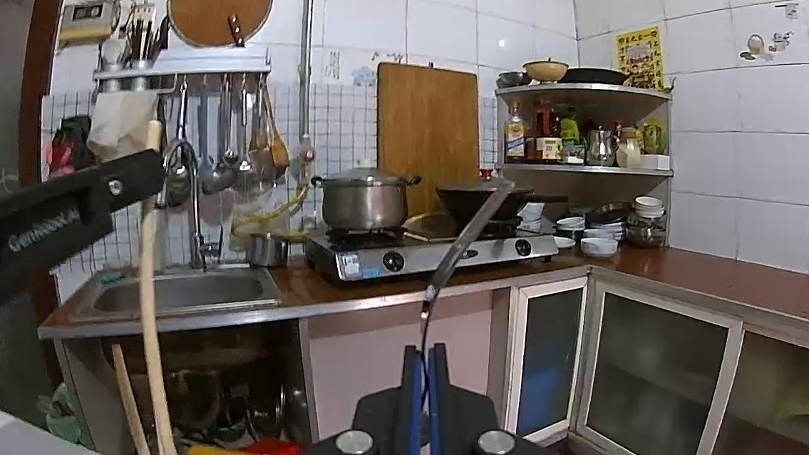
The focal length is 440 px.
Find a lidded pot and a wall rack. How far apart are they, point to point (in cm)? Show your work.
Lidded pot: at (365, 201), depth ≈ 117.9 cm
Wall rack: at (182, 65), depth ≈ 115.2 cm
Offset in the image plane ≈ 74.5 cm
Depth offset = 117.9 − 115.2 = 2.7 cm
Total distance = √(offset in the image plane² + depth offset²) = √(74.5² + 2.7²) = 74.5 cm
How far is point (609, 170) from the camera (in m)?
1.562
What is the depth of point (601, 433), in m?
1.350
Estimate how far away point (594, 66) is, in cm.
191.3
